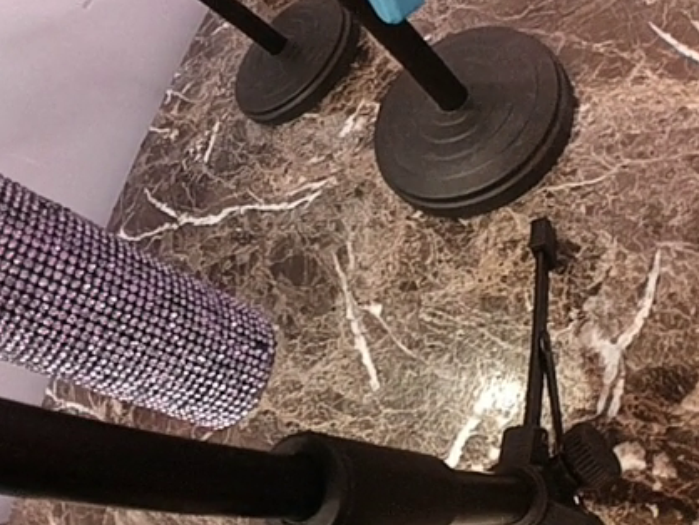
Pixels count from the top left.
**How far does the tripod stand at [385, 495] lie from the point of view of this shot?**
approx. 3.5 inches

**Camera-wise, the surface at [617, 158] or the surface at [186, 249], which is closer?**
the surface at [617, 158]

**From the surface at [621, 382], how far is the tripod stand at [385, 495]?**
approx. 6.0 inches

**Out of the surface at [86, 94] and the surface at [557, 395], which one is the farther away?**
the surface at [86, 94]

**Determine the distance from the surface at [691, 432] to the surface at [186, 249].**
approx. 13.9 inches

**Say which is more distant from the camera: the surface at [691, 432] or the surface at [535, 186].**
the surface at [535, 186]

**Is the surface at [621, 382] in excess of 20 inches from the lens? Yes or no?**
no

